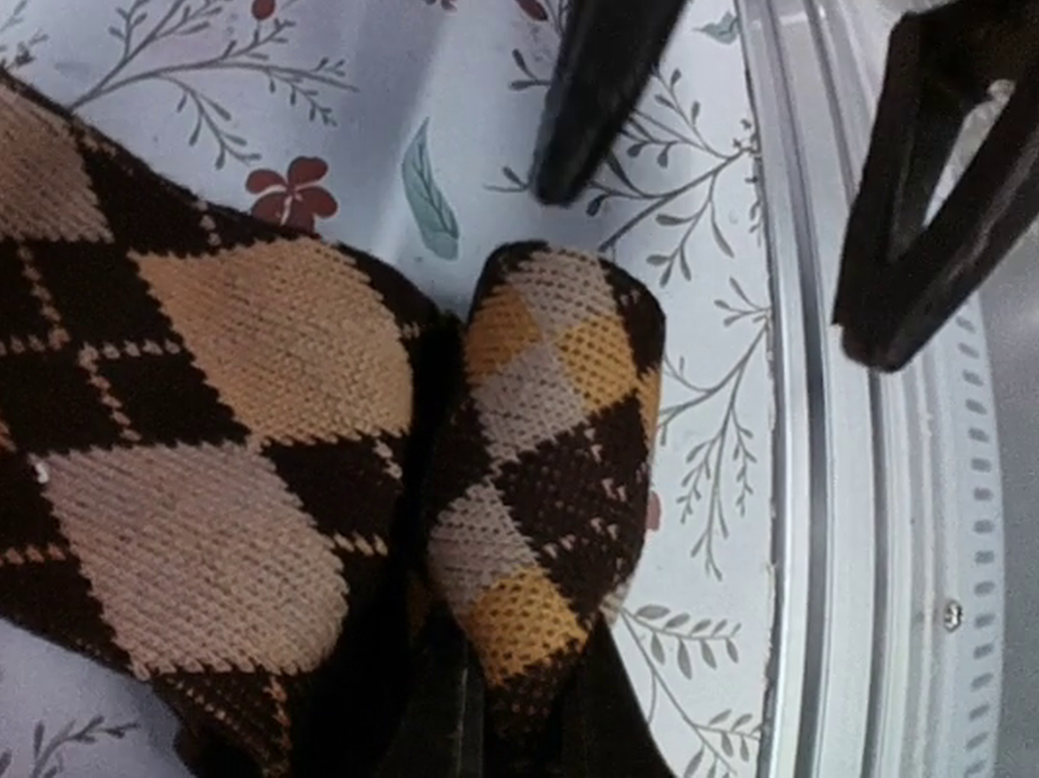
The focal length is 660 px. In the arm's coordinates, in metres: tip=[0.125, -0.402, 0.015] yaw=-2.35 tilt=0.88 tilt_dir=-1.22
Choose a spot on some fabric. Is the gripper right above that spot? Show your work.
Fabric: pixel (166, 465)
Going straight down, the gripper lands at: (479, 622)
Error right in the image ≈ -0.054 m
Error up in the image ≈ 0.023 m
Image right, in the arm's axes = (cos(yaw), sin(yaw)) = (cos(-2.35), sin(-2.35)) = (-0.703, -0.711)
Image up, in the arm's axes = (-sin(yaw), cos(yaw)) = (0.711, -0.703)
Move = error right × image right + error up × image up = -0.054 × (-0.703, -0.711) + 0.023 × (0.711, -0.703) = (0.054, 0.022) m
Target = tip + move = (0.125, -0.402) + (0.054, 0.022) = (0.179, -0.380) m
Distance to move = √(0.054² + 0.022²) = 0.058 m
Lined up (within 0.02 m)? 0.058 ≥ 0.02, so no
